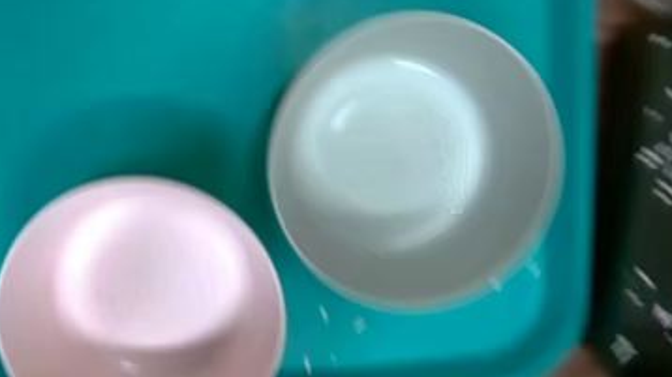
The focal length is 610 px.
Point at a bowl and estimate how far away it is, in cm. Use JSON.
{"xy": [413, 165], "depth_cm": 28.6}
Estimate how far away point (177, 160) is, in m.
0.29
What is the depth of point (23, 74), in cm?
28.1
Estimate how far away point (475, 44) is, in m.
0.25
